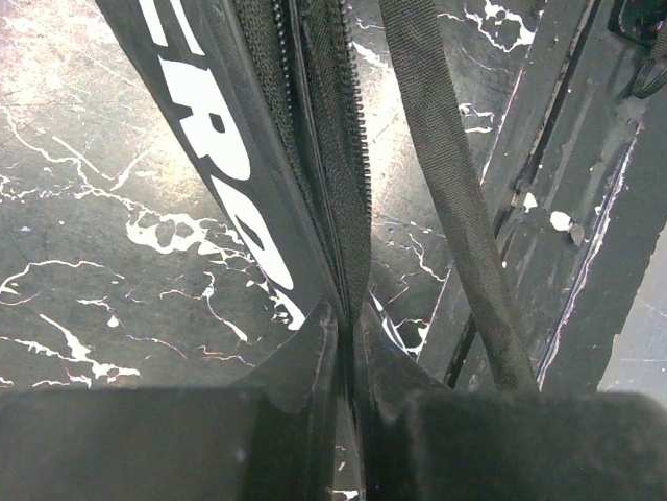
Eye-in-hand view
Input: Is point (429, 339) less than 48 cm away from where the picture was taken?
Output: yes
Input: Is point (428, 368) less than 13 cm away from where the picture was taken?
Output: no
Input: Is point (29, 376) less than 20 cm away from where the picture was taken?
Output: no
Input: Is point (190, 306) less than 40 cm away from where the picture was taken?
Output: yes
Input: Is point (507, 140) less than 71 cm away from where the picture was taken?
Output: yes
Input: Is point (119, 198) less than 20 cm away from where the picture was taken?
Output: no
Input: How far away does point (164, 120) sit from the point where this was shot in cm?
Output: 25.9 cm
